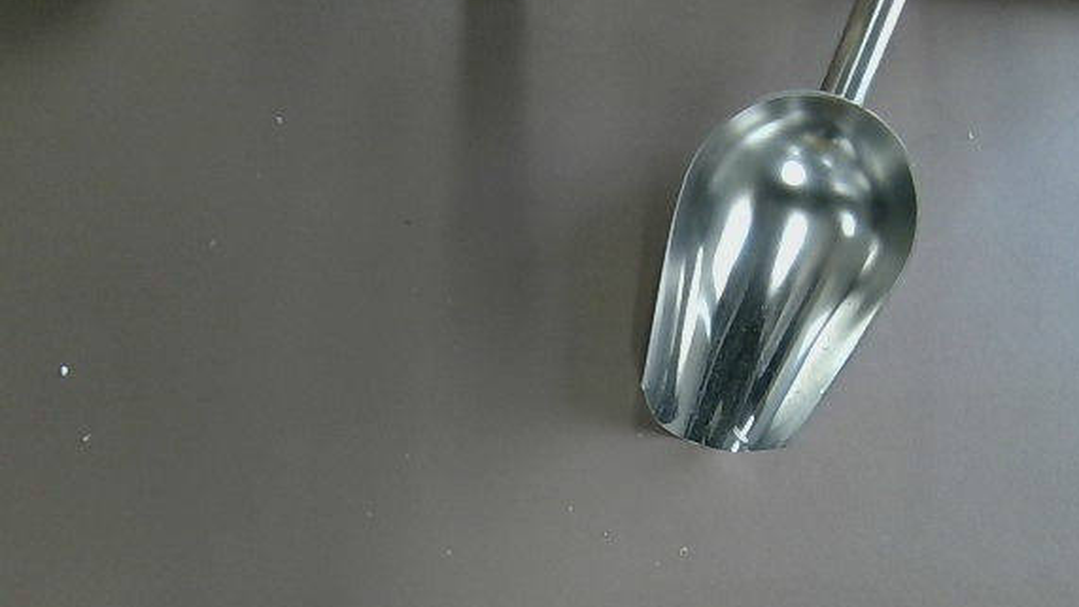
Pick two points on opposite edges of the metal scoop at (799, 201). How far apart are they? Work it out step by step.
Physical span ≈ 16.6 cm
Opposite edges: (737, 451), (839, 44)
Span in the image = √((839 − 737)² + (451 − 44)²) = 420 px
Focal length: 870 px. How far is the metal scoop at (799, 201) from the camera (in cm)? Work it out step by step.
Distance from the camera = focal length × physical span ÷ span in the image = 870 × 16.6 ÷ 420 = 34.4 cm
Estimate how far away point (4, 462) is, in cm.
34.4
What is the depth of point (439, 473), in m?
0.367
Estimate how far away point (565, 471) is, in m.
0.374
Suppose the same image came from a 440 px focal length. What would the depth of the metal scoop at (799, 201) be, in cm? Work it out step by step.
Distance from the camera = focal length × physical span ÷ span in the image = 440 × 16.6 ÷ 420 = 17.4 cm
